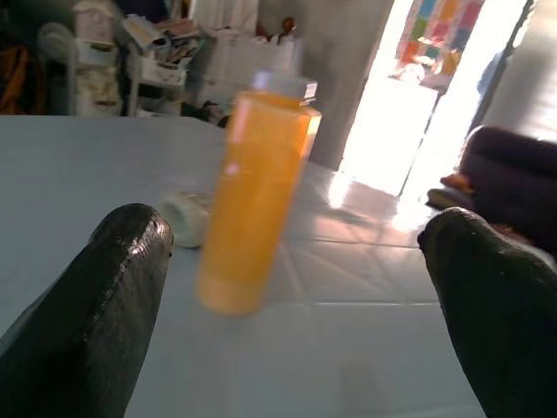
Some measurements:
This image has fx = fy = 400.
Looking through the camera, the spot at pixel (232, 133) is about 25.5 cm away.
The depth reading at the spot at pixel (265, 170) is 24.9 cm.
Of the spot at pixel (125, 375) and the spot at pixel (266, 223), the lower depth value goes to the spot at pixel (125, 375).
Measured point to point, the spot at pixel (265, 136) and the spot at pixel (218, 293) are 11.8 cm apart.
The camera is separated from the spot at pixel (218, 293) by 28.4 cm.
